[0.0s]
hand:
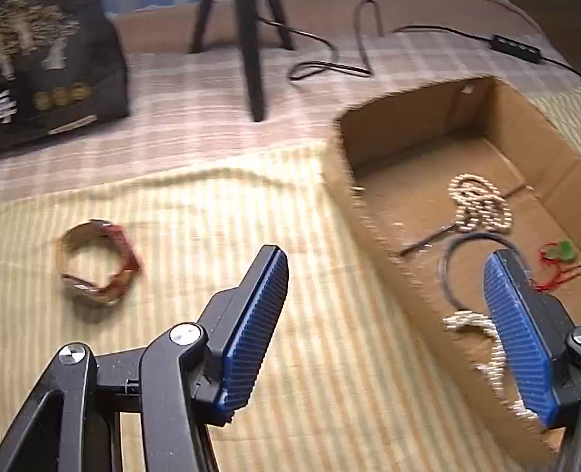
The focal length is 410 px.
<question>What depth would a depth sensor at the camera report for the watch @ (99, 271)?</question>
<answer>268 mm</answer>
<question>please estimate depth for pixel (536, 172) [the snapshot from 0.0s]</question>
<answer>290 mm</answer>
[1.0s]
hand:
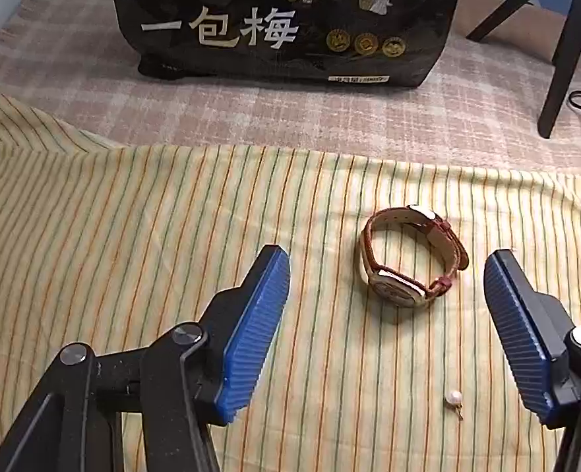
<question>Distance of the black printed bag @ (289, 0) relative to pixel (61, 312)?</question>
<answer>241 mm</answer>
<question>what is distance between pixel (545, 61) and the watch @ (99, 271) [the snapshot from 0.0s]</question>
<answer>543 mm</answer>
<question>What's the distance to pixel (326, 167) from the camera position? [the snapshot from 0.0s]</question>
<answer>286 mm</answer>
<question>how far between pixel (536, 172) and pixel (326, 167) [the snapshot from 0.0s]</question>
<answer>177 mm</answer>
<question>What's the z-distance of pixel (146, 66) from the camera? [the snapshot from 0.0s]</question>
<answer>380 mm</answer>
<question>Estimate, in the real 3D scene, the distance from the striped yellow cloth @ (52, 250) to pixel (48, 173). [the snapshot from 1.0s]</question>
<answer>57 mm</answer>
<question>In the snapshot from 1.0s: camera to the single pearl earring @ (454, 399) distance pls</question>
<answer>199 mm</answer>
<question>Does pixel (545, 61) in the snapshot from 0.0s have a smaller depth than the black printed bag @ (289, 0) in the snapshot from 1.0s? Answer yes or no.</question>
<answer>no</answer>
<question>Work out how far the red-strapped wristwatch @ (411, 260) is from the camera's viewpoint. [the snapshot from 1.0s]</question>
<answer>237 mm</answer>
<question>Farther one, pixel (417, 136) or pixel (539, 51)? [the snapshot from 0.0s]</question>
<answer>pixel (539, 51)</answer>
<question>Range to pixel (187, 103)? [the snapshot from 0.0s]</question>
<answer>354 mm</answer>
